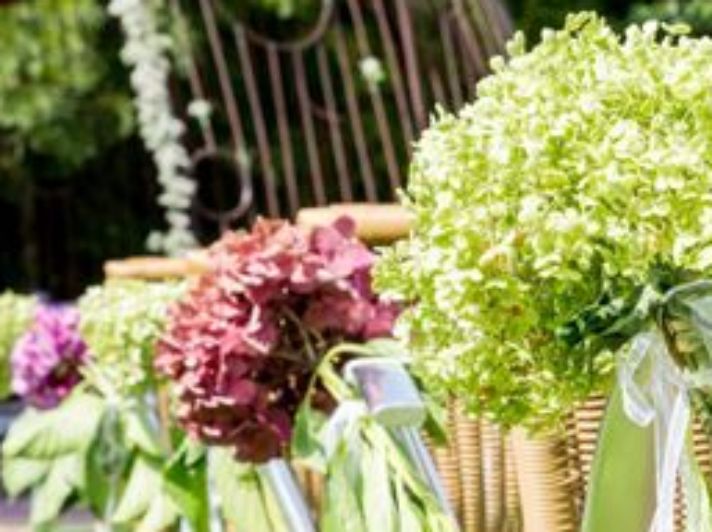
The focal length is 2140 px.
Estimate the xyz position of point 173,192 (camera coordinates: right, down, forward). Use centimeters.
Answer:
(-71, -28, 847)

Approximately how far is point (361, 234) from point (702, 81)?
2.81ft

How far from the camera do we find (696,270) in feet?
3.91

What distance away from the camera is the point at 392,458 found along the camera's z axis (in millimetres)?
1733

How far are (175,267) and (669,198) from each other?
1.73 meters

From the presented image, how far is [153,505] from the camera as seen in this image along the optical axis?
3.07 meters

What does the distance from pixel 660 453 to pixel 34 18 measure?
12.0 metres

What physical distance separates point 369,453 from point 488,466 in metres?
0.56

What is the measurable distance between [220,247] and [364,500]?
15.1 inches

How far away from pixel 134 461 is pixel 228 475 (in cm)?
107

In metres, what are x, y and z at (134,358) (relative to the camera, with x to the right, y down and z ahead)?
(-0.30, 0.13, 2.93)

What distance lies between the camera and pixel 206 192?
1363 cm

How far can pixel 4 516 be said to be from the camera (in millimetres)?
10169

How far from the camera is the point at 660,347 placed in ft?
4.04

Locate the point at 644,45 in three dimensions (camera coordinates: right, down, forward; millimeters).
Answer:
(169, -130, 1258)

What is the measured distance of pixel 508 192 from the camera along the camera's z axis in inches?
48.6

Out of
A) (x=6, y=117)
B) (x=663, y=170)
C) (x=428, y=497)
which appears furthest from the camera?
(x=6, y=117)

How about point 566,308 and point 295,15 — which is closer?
point 566,308

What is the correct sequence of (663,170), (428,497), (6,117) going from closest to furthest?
(663,170)
(428,497)
(6,117)

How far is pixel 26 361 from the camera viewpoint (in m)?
3.99

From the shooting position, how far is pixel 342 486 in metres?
1.73

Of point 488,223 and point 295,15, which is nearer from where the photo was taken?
point 488,223
